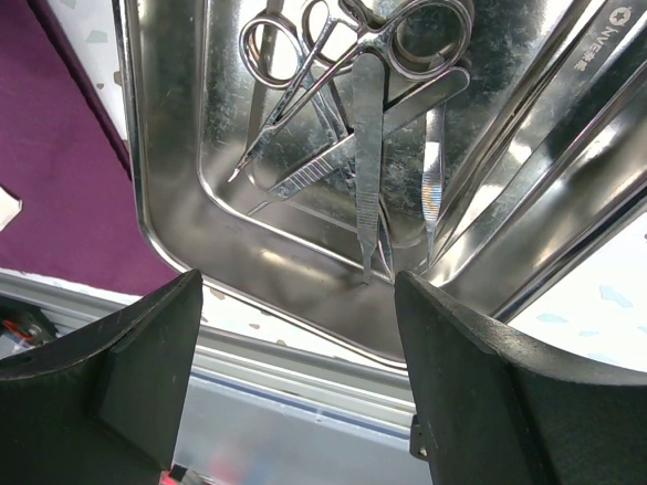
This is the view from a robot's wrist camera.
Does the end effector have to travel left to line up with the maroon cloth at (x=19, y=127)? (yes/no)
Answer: yes
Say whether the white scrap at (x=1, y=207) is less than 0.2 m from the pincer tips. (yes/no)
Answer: no
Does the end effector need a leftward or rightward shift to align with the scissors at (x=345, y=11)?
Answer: right
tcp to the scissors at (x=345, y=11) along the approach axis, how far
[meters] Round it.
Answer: 0.06 m
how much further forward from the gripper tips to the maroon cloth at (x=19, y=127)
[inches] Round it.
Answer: 5 in
